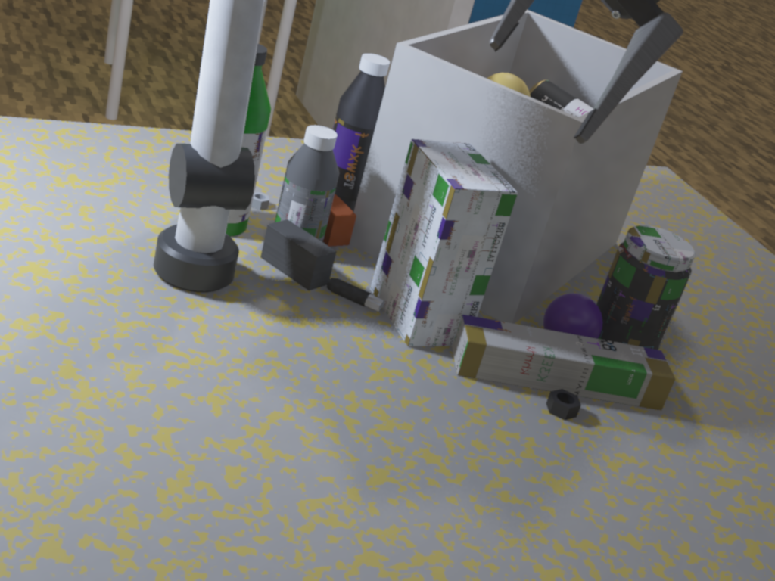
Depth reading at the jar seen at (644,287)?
Approx. 109.5 cm.
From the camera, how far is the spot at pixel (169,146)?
Approx. 130.4 cm.
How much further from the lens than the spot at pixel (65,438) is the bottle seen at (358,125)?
Approx. 38.8 cm.
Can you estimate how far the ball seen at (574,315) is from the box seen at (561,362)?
Approx. 7.0 cm.
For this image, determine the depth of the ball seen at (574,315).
Approx. 108.3 cm.
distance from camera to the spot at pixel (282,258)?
Approx. 111.0 cm.
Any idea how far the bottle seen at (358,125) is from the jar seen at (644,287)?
Approx. 34.7 cm.
